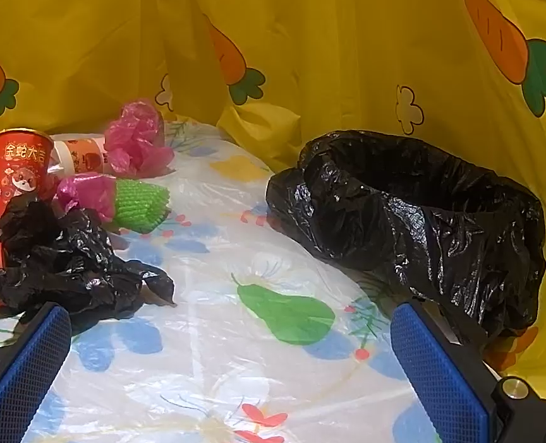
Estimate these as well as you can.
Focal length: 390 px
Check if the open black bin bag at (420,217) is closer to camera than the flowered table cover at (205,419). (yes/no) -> no
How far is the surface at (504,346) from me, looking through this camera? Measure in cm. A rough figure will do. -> 32 cm
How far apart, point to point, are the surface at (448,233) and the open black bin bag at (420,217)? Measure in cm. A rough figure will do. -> 3 cm
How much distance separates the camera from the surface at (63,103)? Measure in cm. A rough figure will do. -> 51 cm
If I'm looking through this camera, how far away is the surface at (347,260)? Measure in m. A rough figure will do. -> 0.35 m
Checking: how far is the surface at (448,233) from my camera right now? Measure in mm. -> 300 mm
